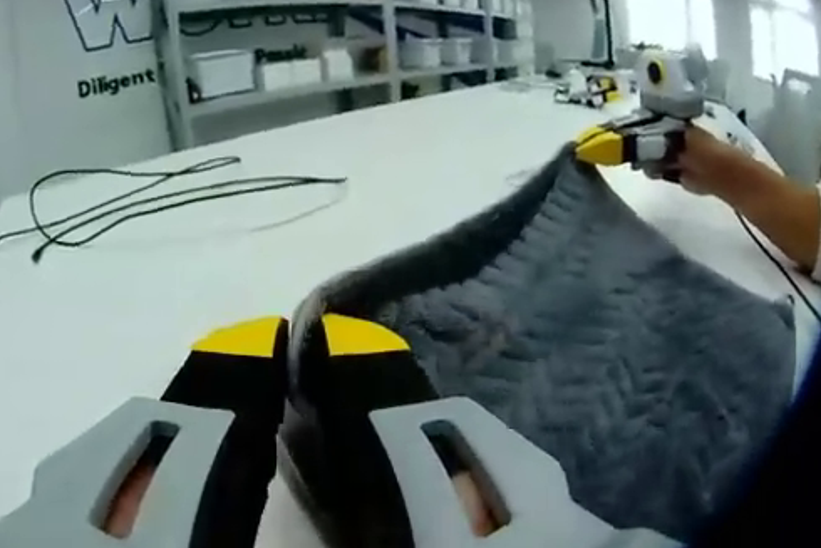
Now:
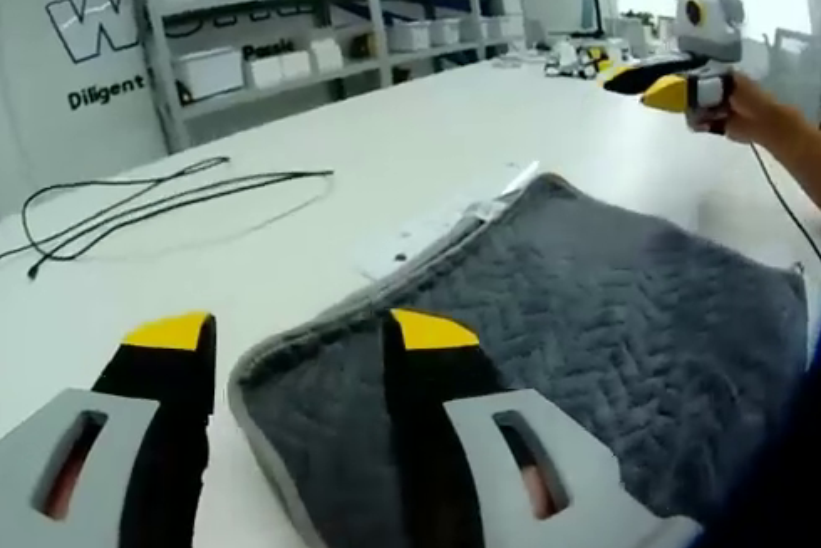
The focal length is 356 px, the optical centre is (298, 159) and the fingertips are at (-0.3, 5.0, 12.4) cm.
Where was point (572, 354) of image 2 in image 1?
[573, 365]
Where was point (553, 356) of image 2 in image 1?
[556, 365]
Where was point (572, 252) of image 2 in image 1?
[573, 268]
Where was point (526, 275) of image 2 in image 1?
[529, 287]
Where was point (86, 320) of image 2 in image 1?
[92, 308]
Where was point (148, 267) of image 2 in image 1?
[158, 259]
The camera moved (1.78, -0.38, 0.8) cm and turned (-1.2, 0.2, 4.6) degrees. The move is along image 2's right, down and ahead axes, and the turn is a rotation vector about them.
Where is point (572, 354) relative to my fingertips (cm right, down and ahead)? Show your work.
Same point in image 1: (573, 365)
Lens distortion: large, but it mostly cancels out here
With the camera's turn undone = (573, 365) rotated by (1.2, -0.2, -4.6) degrees = (583, 332)
Disparity in y = 332 − 354 = -22 px
Pixels from centre = 332 − 159 = 173 px
Depth = (focal length × move down − pixels from centre × move ahead) ÷ disparity = (356 × (-0.38) − 173 × 0.8) ÷ (-22) = (-135.28 − 138.4) ÷ (-22) = -273.68 ÷ (-22) = 12.4 cm
Right of the camera ≈ 14.5 cm
Down from the camera ≈ 10.3 cm
From the fingertips = (right, down, depth) − fingertips = (14.5, 10.3, 12.4) − (-0.3, 5.0, 12.4) = (14.8, 5.3, 0.0) cm
Would the fingertips close on that exact spot? no
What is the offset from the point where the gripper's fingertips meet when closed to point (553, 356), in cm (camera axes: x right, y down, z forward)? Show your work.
Same point in image 1: (556, 365)
Lens distortion: too large to triangulate
Estimated depth ≈ 13.5 cm
Right of the camera ≈ 14.1 cm
Down from the camera ≈ 10.8 cm
From the fingertips = (right, down, depth) − fingertips = (14.1, 10.8, 13.5) − (-0.3, 5.0, 12.4) = (14.4, 5.8, 1.1) cm
Would the fingertips close on that exact spot? no
